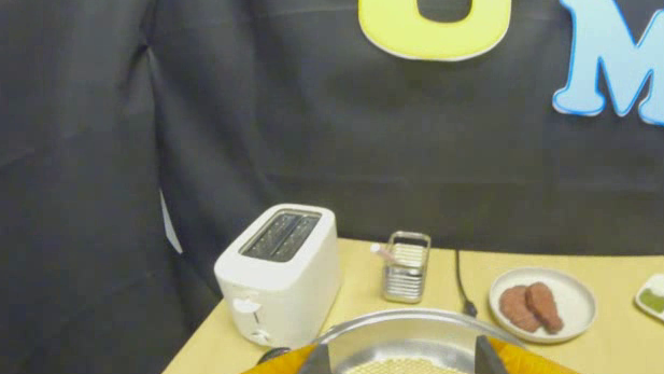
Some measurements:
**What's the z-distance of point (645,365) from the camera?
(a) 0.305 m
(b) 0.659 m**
a

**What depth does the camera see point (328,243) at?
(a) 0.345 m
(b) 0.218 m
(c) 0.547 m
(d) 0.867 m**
c

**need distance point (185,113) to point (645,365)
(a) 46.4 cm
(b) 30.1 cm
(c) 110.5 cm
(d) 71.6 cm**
c

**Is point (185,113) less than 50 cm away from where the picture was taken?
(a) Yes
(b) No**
b

